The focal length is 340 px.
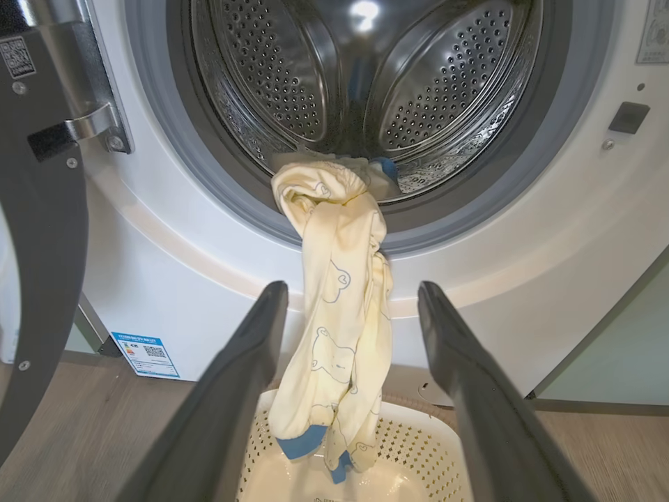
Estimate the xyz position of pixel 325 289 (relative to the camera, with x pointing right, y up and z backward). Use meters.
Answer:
(-0.009, -0.038, -0.331)

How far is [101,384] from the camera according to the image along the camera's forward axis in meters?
0.577

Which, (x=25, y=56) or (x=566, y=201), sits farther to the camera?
(x=566, y=201)

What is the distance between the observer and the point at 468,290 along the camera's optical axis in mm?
361

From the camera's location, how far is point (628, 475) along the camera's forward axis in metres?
0.491

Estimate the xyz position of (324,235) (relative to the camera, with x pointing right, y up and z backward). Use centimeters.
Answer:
(-1.0, 1.4, -30.9)

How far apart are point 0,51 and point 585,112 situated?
14.74 inches

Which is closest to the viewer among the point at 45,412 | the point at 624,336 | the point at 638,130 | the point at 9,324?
the point at 9,324

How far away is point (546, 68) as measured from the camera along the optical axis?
0.238m

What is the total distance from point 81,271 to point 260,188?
0.540 feet

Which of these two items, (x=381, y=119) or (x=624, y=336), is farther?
(x=381, y=119)

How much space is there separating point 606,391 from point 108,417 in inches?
29.56

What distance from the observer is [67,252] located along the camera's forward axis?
267mm

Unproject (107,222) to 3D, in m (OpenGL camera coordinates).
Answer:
(-0.217, 0.027, -0.334)

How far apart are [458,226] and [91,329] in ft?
1.615

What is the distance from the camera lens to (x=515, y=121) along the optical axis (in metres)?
0.281

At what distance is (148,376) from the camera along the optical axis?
1.823 feet

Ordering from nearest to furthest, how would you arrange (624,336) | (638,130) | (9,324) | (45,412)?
(9,324)
(638,130)
(624,336)
(45,412)

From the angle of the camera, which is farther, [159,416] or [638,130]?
[159,416]

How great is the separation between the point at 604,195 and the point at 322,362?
1.054 feet

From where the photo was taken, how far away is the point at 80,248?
0.278 metres

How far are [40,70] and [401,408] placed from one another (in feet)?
1.476

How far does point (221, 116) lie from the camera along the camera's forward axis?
1.128 ft
